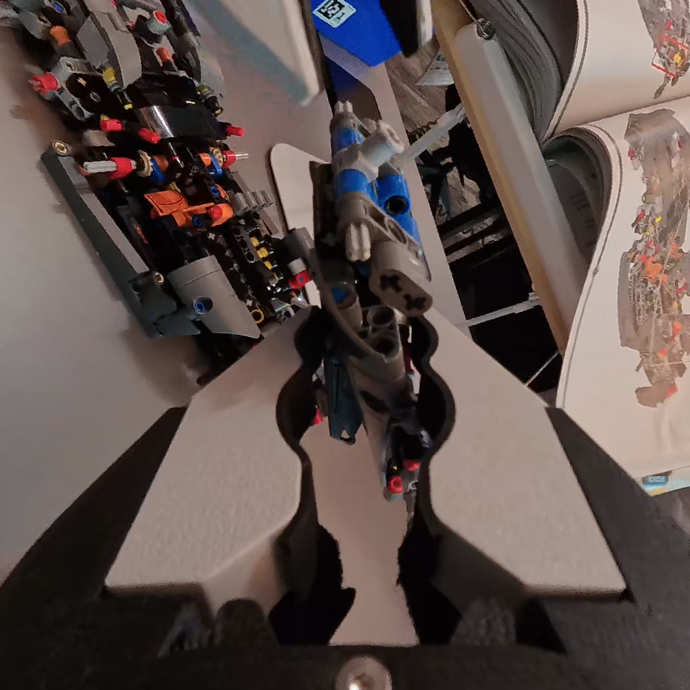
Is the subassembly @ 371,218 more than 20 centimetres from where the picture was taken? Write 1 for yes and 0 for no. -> 0
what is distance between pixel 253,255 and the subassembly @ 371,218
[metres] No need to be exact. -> That's roughly 0.20 metres.
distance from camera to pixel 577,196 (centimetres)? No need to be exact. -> 29 centimetres, roughly.
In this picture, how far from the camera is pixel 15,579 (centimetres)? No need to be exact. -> Somewhere near 6 centimetres.
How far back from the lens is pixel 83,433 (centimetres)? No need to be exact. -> Around 21 centimetres.
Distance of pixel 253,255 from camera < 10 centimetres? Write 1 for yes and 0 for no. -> 0
